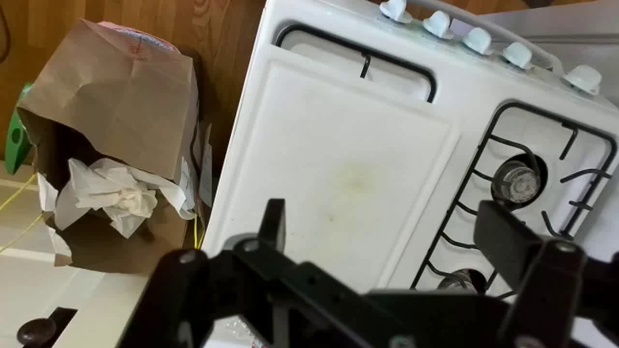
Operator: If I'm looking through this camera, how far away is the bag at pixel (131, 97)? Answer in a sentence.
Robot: It's roughly 23.1 inches from the lens.
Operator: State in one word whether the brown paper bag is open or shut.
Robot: Open
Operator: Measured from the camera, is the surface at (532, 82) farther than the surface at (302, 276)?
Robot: Yes
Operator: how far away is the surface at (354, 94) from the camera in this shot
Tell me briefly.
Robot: 17.5 inches from the camera.
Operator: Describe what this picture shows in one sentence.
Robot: A white gas stove with a white board lying over part of its top is seen from above, next to an open brown paper bag with crumpled paper in it.
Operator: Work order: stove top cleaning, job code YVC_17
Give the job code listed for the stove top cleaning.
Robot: The job code for the stove top cleaning is YVC_17.
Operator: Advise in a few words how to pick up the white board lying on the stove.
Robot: Grip it by an edge and keep it level.
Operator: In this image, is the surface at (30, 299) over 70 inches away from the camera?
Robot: No
